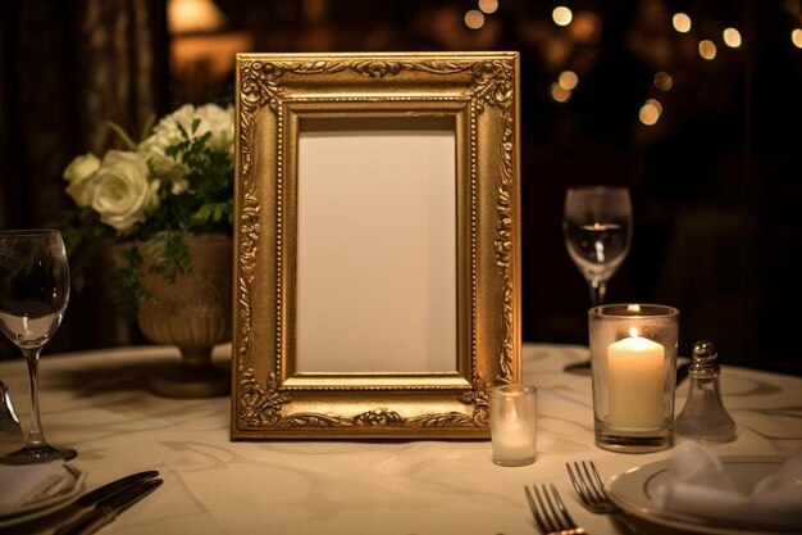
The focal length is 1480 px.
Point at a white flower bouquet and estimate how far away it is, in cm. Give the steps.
Location: (155, 194)
Edges: (73, 255), (232, 109)
Span in the image = √((232 - 73)² + (255 - 109)²) = 216 px
Physical span ≈ 20.6 cm
Depth = focal length · physical span / span in the image = 1480 · 20.6 / 216 = 141.1 cm
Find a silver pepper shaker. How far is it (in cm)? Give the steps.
Location: (705, 399)
Edges: (702, 340), (707, 441)
Span in the image = √((707 - 702)² + (441 - 340)²) = 101 px
Physical span ≈ 8.7 cm
Depth = focal length · physical span / span in the image = 1480 · 8.7 / 101 = 127.5 cm
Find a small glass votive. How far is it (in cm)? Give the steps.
Location: (633, 375)
Edges: (633, 304), (634, 452)
Span in the image = √((634 - 633)² + (452 - 304)²) = 148 px
Physical span ≈ 12.2 cm
Depth = focal length · physical span / span in the image = 1480 · 12.2 / 148 = 122.0 cm
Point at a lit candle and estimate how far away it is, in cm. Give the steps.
Location: (636, 382)
Edges: (633, 330), (637, 426)
Span in the image = √((637 - 633)² + (426 - 330)²) = 96 px
Physical span ≈ 7.9 cm
Depth = focal length · physical span / span in the image = 1480 · 7.9 / 96 = 121.8 cm
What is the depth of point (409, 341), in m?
1.290
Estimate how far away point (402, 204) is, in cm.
130.6
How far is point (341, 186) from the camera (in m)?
1.307
